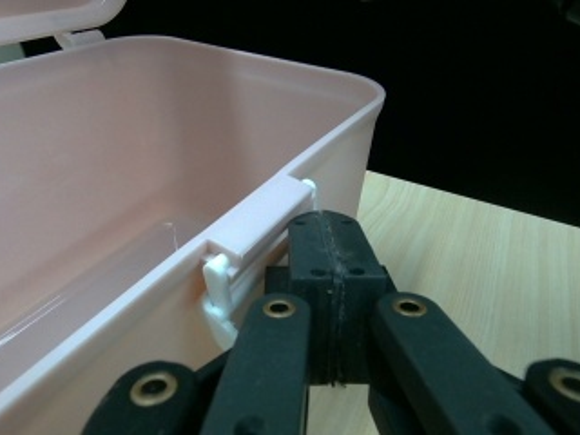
[request] Point (383, 385) closer than 14 centimetres to the lens? Yes or no?
[reply] Yes.
[request] Tell me if point (78, 319) is nearer to the camera than 10 centimetres. Yes or no?
[reply] No.
[request] So how far away from us is the white latch at (254, 222) in this picture? A rough figure will do.
[reply] Approximately 8 centimetres.
[request] Give me the range from the camera to point (84, 154). A rough figure will do.
[reply] Approximately 22 centimetres.
[request] Depth of point (19, 93) from the viewer? A rough figure will do.
[reply] Approximately 19 centimetres.
[request] Judging by depth only, is point (260, 87) nearer to the viewer than point (125, 348)? Yes or no?
[reply] No.
[request] Let me know the depth of point (203, 258). A rough figure will do.
[reply] Approximately 8 centimetres.
